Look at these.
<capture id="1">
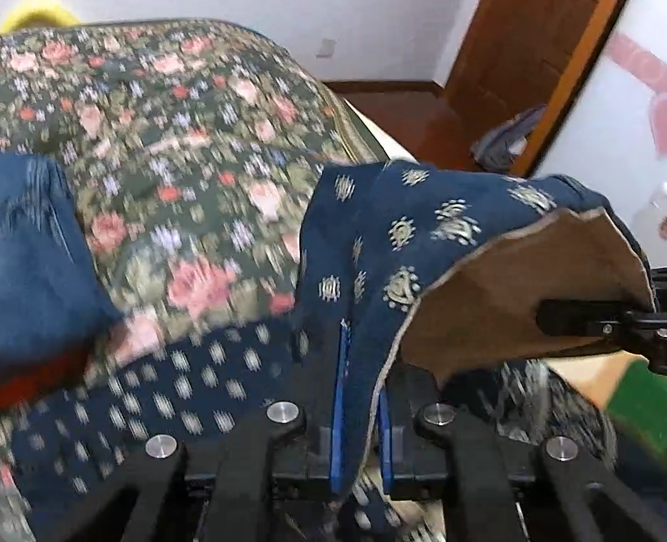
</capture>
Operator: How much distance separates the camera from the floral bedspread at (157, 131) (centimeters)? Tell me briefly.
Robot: The camera is 48 centimetres from the floral bedspread at (157, 131).
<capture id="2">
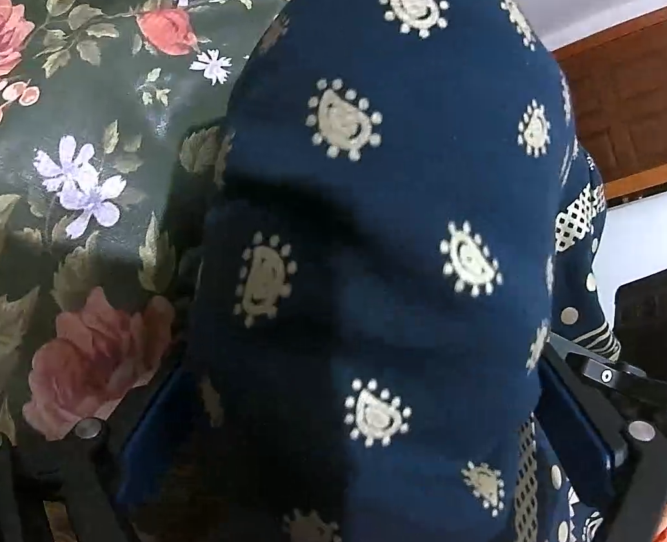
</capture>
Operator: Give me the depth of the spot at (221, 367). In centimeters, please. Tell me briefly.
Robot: It's 7 centimetres away.
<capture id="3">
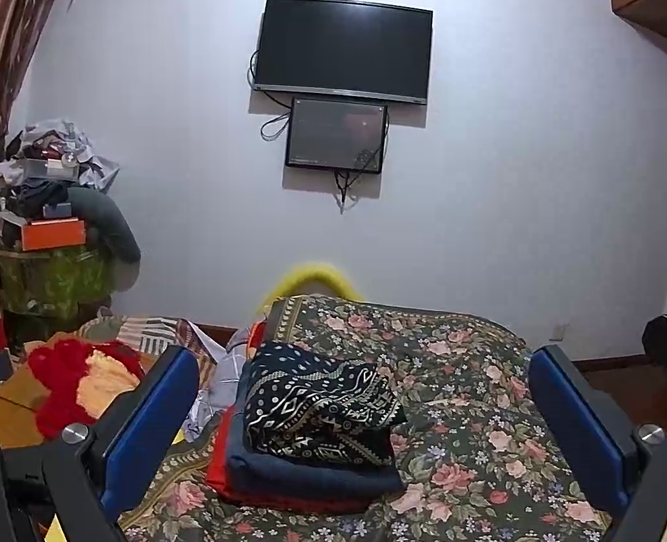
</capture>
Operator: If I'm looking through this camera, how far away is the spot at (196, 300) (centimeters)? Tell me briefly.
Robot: It's roughly 176 centimetres from the lens.
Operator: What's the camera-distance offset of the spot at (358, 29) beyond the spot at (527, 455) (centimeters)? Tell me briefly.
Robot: Roughly 89 centimetres farther from the camera.
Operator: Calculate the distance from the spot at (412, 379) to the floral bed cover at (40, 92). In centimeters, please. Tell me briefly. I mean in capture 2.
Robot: It comes to 11 centimetres.
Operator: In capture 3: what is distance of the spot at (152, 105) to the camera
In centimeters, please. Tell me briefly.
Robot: Roughly 155 centimetres.
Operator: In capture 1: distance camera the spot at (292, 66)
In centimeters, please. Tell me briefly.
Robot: Roughly 69 centimetres from the viewpoint.
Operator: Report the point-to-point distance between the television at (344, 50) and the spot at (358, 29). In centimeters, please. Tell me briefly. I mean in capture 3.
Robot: Approximately 12 centimetres.
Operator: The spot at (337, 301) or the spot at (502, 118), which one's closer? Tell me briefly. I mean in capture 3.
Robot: The spot at (337, 301) is nearer.
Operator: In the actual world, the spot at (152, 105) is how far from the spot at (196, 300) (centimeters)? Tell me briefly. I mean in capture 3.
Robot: ~92 centimetres
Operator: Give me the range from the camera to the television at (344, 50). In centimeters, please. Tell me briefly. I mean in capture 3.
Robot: Depth: 144 centimetres.
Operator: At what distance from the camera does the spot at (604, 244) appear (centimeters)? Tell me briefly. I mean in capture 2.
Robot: Looks like 97 centimetres.
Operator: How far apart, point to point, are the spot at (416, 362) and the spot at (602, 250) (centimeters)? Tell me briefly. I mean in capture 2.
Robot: roughly 120 centimetres
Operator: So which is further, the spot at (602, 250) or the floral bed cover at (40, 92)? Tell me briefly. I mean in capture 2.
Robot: The spot at (602, 250) is further.
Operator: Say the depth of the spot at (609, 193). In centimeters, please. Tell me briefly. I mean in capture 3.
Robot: About 165 centimetres from the camera.
